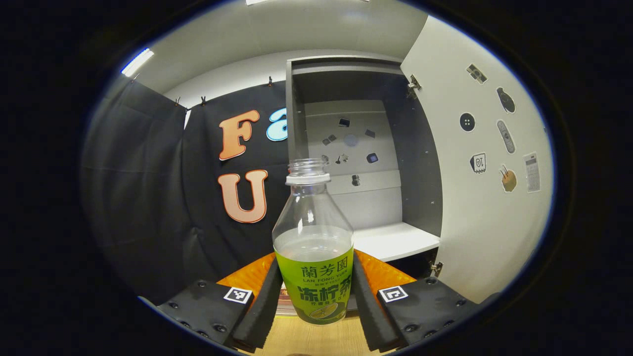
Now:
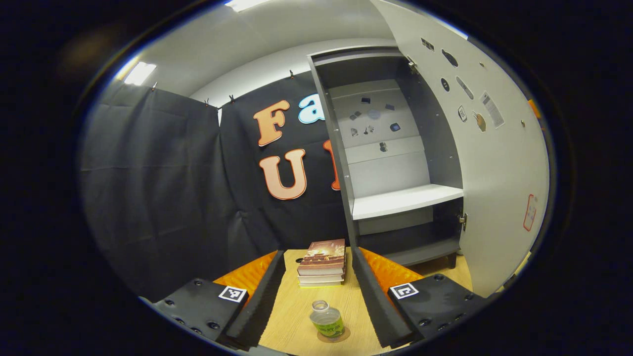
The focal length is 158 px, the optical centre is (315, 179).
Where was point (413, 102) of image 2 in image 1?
[398, 131]
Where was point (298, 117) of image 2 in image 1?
[266, 132]
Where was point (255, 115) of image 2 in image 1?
[221, 124]
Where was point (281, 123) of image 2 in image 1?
[246, 137]
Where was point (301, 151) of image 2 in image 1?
[264, 173]
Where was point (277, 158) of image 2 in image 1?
[237, 176]
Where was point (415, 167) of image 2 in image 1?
[387, 206]
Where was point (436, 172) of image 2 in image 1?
[410, 212]
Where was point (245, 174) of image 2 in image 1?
[202, 188]
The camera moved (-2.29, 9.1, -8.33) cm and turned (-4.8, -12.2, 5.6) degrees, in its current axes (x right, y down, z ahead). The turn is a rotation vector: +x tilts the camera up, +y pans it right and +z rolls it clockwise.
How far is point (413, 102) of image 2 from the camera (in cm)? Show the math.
In image 1: (398, 131)
Lens distortion: too large to triangulate
Depth ≈ 51.2 cm
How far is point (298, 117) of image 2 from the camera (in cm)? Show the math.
In image 1: (266, 132)
Lens distortion: too large to triangulate
Depth ≈ 88.9 cm
